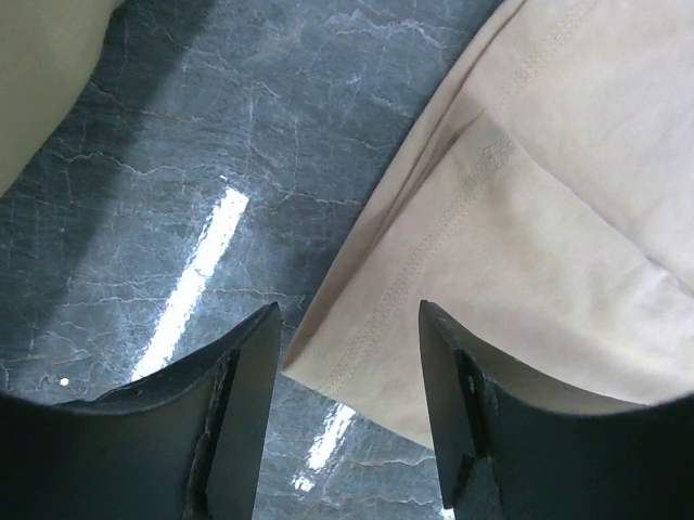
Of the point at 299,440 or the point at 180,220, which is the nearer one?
the point at 180,220

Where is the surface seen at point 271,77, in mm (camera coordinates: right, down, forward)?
(-32, -73, 167)

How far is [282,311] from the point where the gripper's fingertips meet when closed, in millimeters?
43

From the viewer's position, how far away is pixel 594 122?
18.4 cm

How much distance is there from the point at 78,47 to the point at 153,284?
91 mm

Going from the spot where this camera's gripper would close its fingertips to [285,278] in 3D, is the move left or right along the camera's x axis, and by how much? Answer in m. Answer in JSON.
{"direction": "left", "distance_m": 0.027}

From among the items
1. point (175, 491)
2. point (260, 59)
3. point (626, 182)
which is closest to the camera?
point (175, 491)

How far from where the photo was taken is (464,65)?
0.571 ft

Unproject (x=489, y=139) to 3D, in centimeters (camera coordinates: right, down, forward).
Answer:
(5.6, -5.0, 17.5)

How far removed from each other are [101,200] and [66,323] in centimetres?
5.3

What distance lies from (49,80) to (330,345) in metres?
0.129

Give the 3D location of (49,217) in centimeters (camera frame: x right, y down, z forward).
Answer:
(-11.9, -1.7, 16.5)

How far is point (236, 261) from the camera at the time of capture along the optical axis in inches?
6.94

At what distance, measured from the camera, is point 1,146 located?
115 mm

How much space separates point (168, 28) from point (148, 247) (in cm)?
8.5

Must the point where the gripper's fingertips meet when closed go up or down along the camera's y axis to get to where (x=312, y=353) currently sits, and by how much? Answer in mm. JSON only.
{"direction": "down", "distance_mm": 20}

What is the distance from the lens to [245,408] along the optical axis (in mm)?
100

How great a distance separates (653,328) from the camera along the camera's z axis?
19.3 centimetres

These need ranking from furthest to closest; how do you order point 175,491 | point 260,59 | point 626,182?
point 626,182 > point 260,59 > point 175,491

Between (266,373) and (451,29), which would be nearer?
(266,373)

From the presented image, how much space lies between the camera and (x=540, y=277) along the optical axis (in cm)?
18.4

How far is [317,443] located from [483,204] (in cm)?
13.0

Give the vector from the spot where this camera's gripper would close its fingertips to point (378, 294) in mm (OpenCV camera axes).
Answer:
(13, -5, 32)

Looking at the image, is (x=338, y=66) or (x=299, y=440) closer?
(x=338, y=66)

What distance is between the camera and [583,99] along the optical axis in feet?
0.597

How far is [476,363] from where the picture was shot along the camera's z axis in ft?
0.294

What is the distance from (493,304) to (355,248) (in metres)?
0.065
